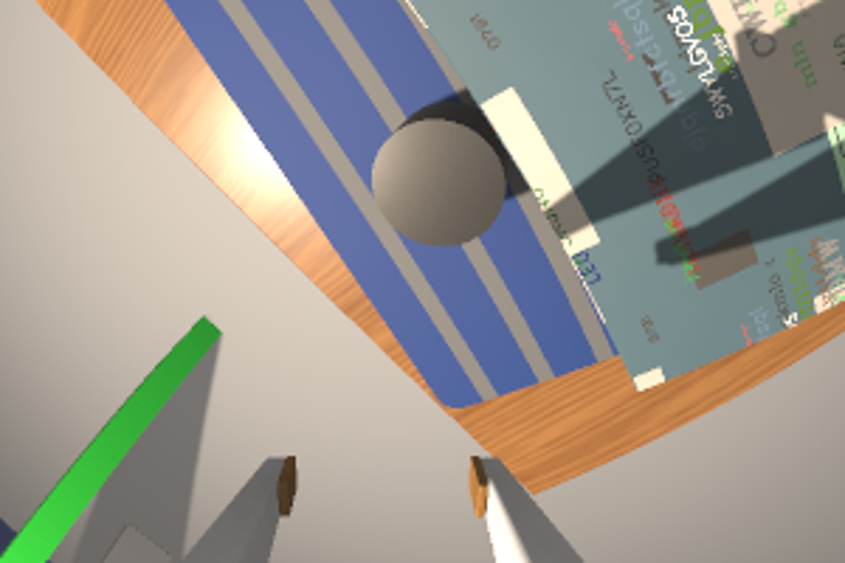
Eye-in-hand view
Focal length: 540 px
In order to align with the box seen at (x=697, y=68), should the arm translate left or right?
right
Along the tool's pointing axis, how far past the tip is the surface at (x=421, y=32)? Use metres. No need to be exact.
0.11m
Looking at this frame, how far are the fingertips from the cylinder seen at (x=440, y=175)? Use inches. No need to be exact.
5in
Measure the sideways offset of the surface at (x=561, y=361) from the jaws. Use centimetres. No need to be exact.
right by 10cm
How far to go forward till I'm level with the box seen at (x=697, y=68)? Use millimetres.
46mm
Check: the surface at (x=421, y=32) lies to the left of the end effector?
no
